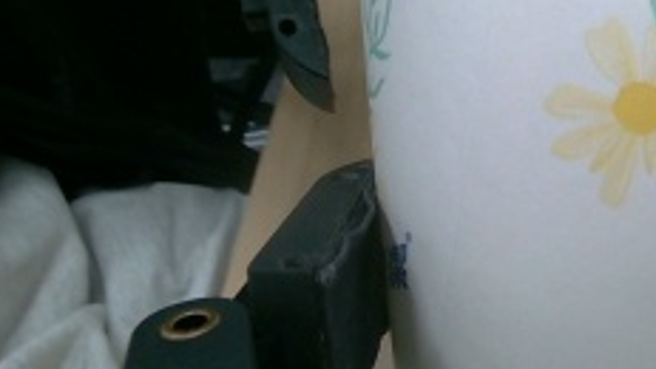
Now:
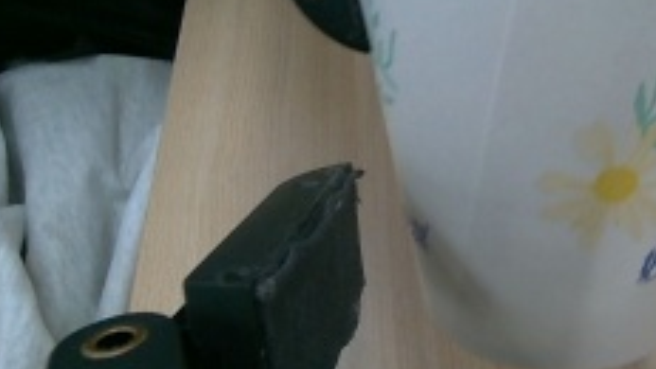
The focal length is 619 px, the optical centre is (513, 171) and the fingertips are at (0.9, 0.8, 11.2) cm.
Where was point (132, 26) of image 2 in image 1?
[182, 159]
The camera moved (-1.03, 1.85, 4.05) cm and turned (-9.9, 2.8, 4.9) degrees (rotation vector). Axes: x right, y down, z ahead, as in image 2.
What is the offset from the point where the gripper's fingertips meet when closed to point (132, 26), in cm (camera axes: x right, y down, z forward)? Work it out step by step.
In image 1: (182, 159)
Lens distortion: small
Without the rotation = (182, 159) rotated by (9.9, -2.8, -4.9) degrees = (132, 80)
Shift in y = 80 - 26 = 54 px
Pixels from centre = 80 - 171 = -91 px
Depth = (focal length * move down - pixels from centre * move ahead) / shift = (619 * 1.85 - (-91) * 4.05) / 54 = (1145.15 - (-368.55)) / 54 = 1513.7 / 54 = 28.0 cm
Right of the camera: about -17.4 cm
Down from the camera: about -6.6 cm
Offset = (right, down, depth) - fingertips = (-17.4, -6.6, 28.0) - (0.9, 0.8, 11.2) = (-18.3, -7.4, 16.8) cm
If I closed now, would that point be between the fingertips? no
